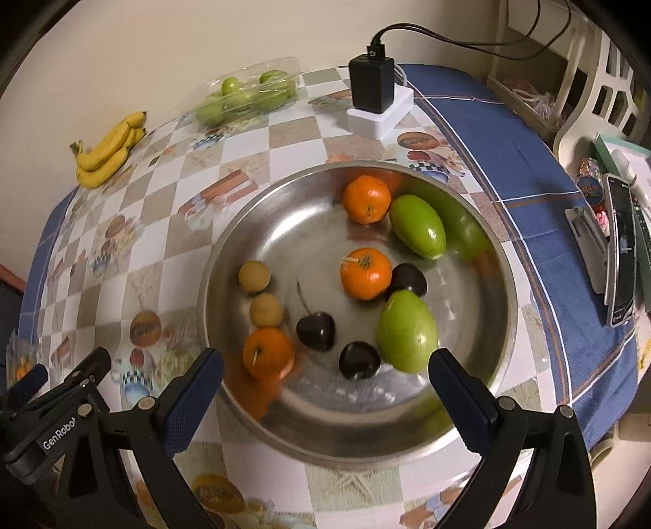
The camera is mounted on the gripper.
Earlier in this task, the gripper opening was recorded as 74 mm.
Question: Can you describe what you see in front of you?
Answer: I see a table with a patterned cloth holding a big bowl of assorted fruit, with bananas, a clear container of green fruit, a power adapter and a phone around it, and my gripper's jaws at the bottom.

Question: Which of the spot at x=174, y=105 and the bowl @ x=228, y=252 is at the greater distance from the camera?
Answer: spot at x=174, y=105

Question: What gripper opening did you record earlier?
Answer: The gripper opening I recorded earlier was 74 mm.

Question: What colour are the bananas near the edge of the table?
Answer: The bananas are yellow.

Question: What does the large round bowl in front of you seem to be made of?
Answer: It seems to be made of shiny metal, probably stainless steel.

